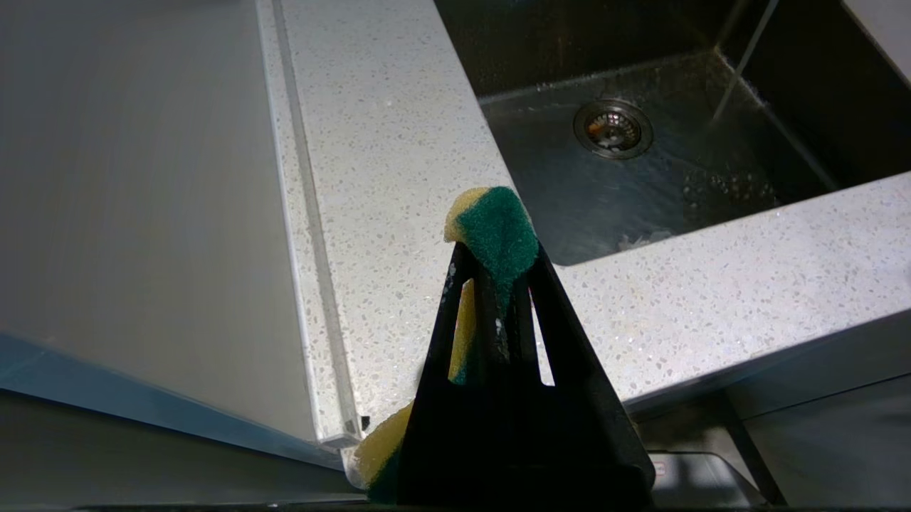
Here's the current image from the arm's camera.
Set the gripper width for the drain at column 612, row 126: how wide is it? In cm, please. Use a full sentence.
Side to side, the width of the drain at column 612, row 126 is about 12.0 centimeters.
